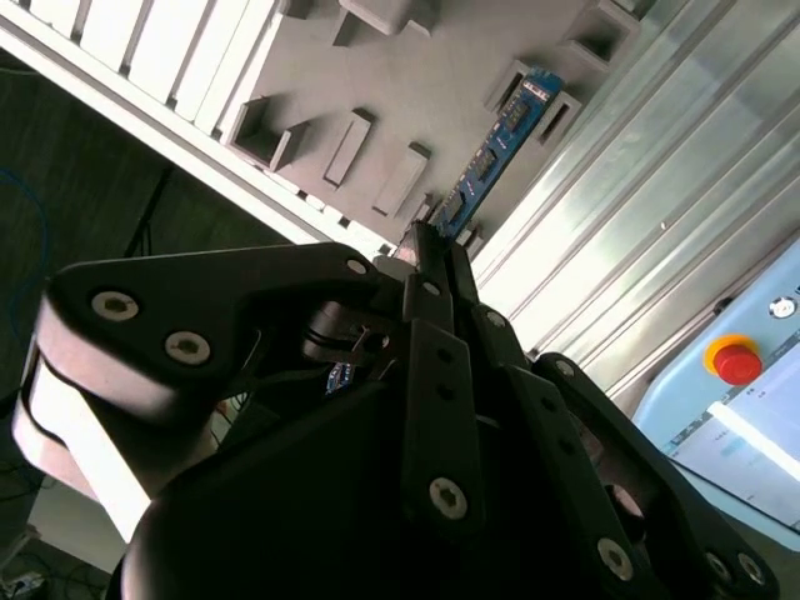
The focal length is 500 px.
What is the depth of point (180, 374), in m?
0.07
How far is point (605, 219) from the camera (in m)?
0.37
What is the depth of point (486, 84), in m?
0.34
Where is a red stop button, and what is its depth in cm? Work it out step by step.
Location: (738, 365)
Opposite edges: (729, 346), (747, 383)
Size in the image = sqrt((747 - 729)^2 + (383 - 346)^2) = 41 px
Physical size ≈ 2.9 cm
Distance from the camera = focal length * physical size / size in the image = 500 * 2.9 / 41 = 35.4 cm
